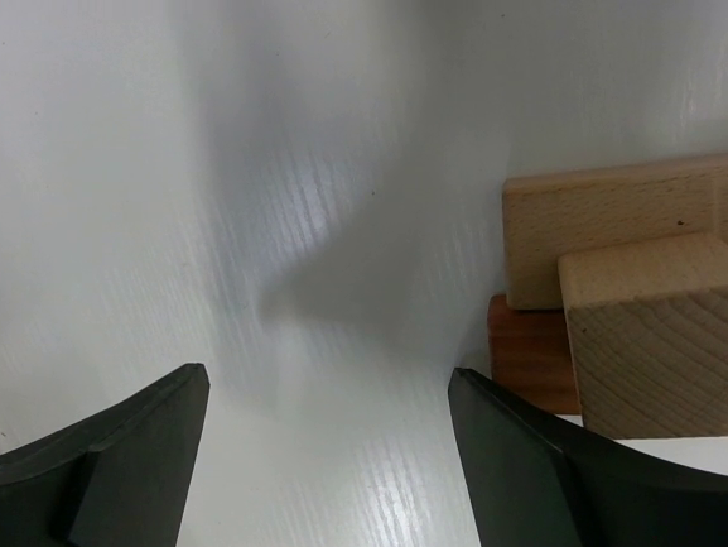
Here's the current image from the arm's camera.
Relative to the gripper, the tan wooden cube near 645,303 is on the right.
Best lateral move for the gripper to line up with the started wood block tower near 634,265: right.
